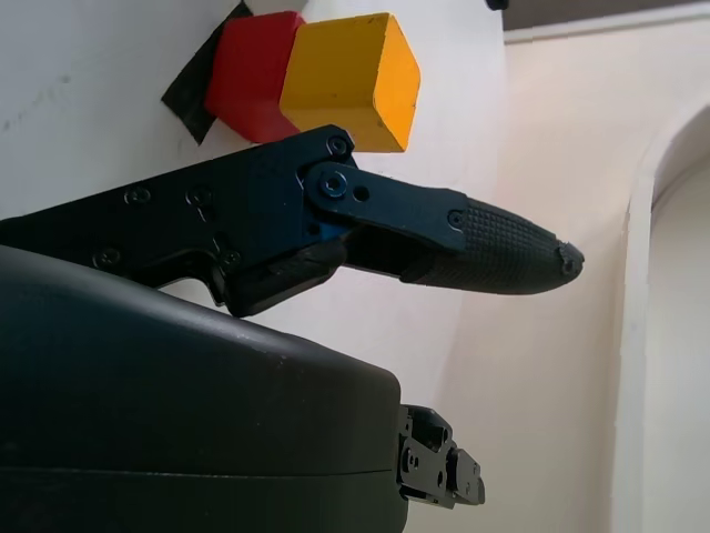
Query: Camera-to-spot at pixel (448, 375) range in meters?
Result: About 0.574 meters.
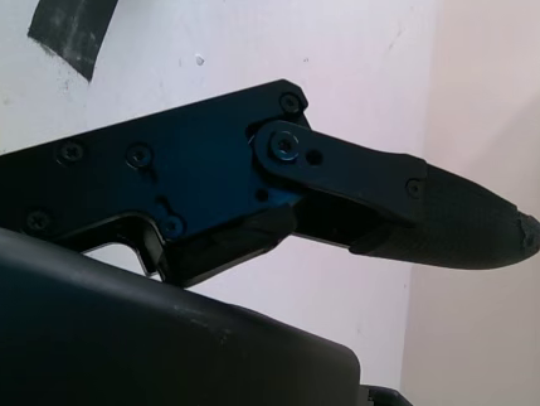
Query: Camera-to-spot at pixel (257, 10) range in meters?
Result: About 0.306 meters.
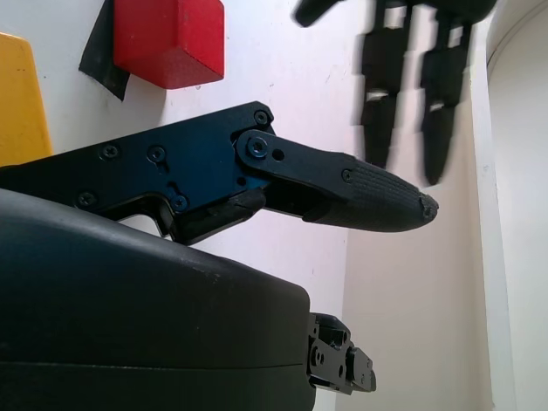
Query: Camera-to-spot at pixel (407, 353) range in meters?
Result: About 0.498 meters.
